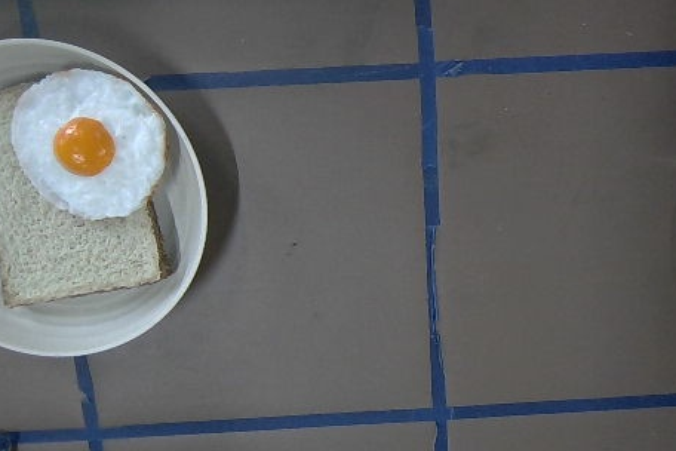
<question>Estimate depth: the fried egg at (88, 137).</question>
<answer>The depth is 0.409 metres.</answer>
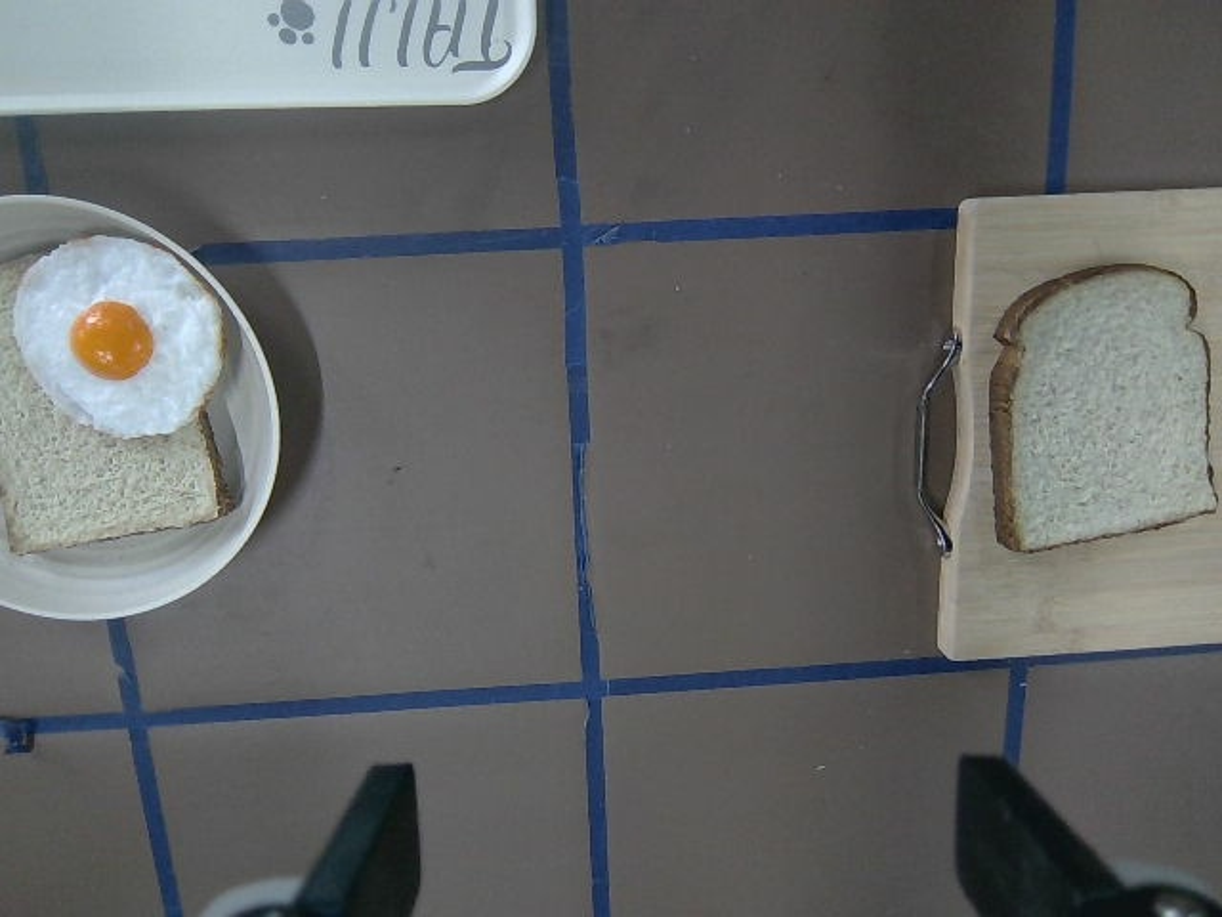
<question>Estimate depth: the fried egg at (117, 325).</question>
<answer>The depth is 0.393 metres.</answer>
